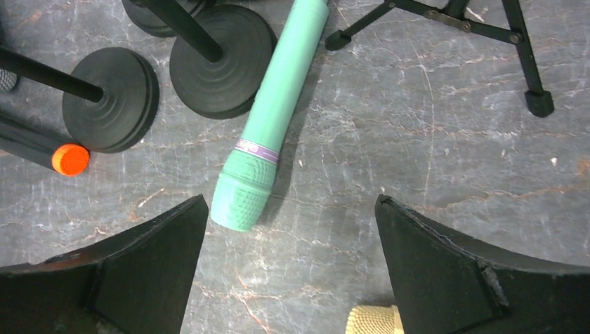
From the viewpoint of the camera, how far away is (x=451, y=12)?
0.746 ft

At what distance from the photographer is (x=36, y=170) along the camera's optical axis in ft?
1.118

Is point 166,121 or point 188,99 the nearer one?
point 188,99

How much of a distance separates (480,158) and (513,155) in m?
0.023

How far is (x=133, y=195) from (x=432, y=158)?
283 millimetres

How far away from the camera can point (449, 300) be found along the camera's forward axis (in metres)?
0.080

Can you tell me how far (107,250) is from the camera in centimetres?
8.1

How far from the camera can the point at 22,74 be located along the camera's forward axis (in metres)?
0.236

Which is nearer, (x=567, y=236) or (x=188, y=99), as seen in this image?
(x=567, y=236)

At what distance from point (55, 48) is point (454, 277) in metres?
0.456

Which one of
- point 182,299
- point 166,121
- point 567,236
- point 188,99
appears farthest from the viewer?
point 166,121

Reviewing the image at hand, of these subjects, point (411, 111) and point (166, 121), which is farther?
point (166, 121)

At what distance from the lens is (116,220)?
0.308 m

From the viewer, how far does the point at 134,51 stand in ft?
1.063

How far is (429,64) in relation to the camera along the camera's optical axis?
249mm

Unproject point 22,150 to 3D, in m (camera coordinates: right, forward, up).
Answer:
(-0.281, 0.310, 0.017)

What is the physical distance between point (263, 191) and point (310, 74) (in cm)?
11.5

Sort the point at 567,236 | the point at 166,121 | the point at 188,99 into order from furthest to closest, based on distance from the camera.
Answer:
1. the point at 166,121
2. the point at 188,99
3. the point at 567,236

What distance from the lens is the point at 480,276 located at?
0.222 feet

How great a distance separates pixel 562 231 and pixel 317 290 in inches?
7.28

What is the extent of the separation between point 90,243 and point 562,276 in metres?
0.373

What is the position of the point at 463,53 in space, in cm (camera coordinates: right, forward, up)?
(13.6, 24.4, 9.1)

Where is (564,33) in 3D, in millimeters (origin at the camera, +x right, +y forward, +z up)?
(203, 228, 101)
